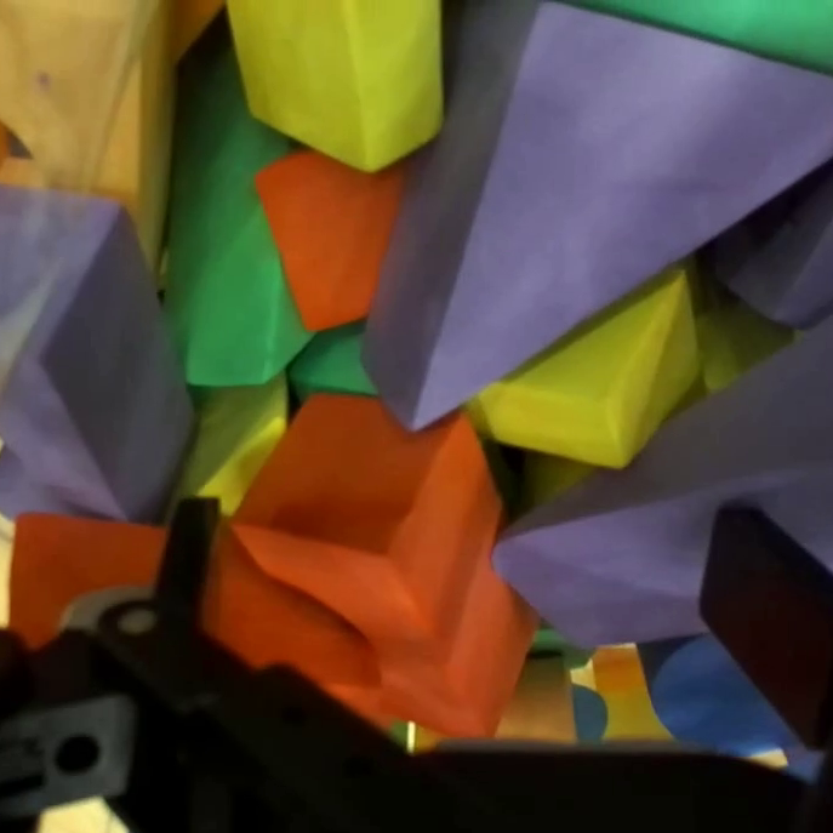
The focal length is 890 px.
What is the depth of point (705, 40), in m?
0.142
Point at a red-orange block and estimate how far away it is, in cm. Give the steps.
Location: (331, 204)
Edges: (279, 252), (396, 213)
Apparent size = √((396 − 279)² + (252 − 213)²) = 123 px
Actual size ≈ 2.4 cm
Depth = focal length × actual size / apparent size = 890 × 2.4 / 123 = 17.4 cm
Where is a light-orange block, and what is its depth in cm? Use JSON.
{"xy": [369, 513], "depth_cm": 15.9}
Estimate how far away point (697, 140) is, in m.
0.148
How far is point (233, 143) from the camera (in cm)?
17.6
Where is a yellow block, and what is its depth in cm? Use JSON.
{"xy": [336, 56], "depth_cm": 14.6}
